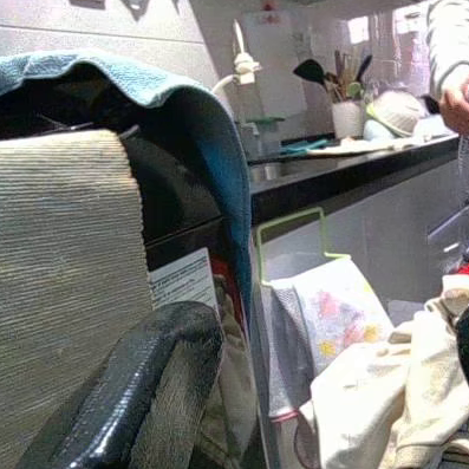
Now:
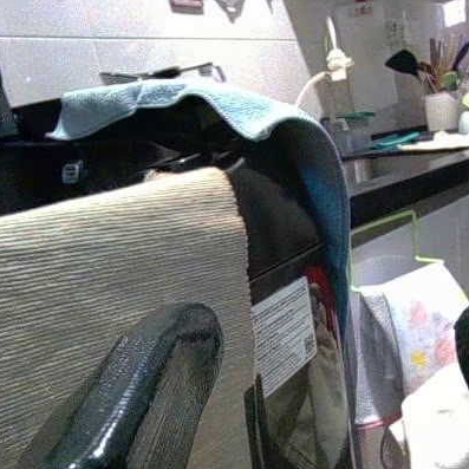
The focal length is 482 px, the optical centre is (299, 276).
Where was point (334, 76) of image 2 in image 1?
[243, 79]
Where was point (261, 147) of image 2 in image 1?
[157, 117]
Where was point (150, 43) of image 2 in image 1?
[46, 34]
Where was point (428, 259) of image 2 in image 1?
[336, 254]
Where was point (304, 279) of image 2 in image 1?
[204, 252]
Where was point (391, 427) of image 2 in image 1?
[302, 408]
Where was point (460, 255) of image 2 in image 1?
[366, 252]
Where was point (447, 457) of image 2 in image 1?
[353, 429]
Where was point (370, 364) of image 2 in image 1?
[282, 357]
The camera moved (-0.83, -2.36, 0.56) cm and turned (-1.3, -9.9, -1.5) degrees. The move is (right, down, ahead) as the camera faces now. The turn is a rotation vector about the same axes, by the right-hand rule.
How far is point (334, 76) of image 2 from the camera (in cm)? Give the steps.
In image 1: (243, 79)
Lens distortion: small
Corrected for the turn = (243, 79) rotated by (1.3, 9.9, 1.5) degrees = (332, 67)
Shift in y = 67 − 76 = -9 px, too small to triangulate
Depth ≈ 110.2 cm
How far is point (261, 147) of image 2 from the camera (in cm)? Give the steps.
In image 1: (157, 117)
Lens distortion: small
Corrected for the turn = (157, 117) rotated by (1.3, 9.9, 1.5) degrees = (247, 108)
Shift in y = 108 − 147 = -39 px
Pixels from centre = 108 − 276 = -168 px
Depth = (focal length × move down − pixels from centre × move ahead) / shift = (482 × (-2.36) − (-168) × 0.56) / (-39) = (-1137.52 − (-94.08)) / (-39) = -1043.44 / (-39) = 26.8 cm
